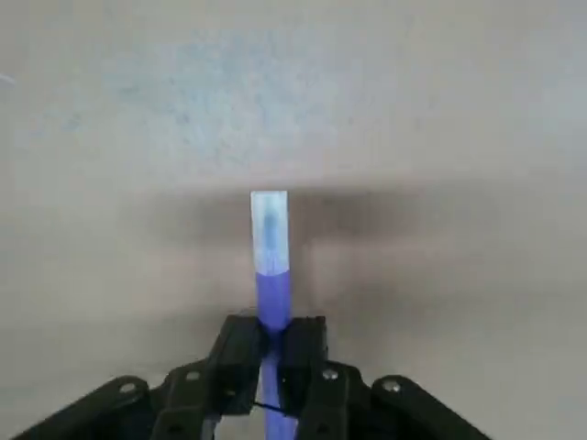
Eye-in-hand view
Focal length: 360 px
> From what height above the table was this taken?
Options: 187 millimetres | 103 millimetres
187 millimetres
